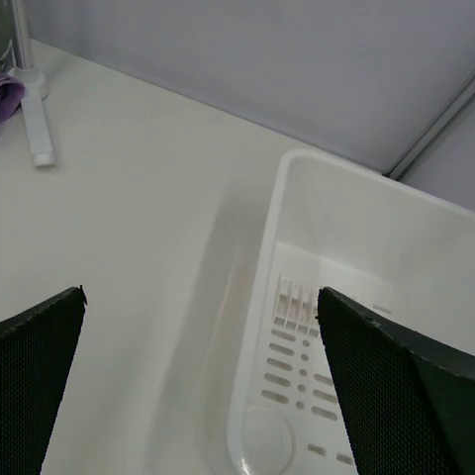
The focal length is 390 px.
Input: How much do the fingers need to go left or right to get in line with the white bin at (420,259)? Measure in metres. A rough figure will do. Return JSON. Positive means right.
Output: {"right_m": 0.28}
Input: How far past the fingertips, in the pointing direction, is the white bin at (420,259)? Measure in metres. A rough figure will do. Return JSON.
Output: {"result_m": 0.22}
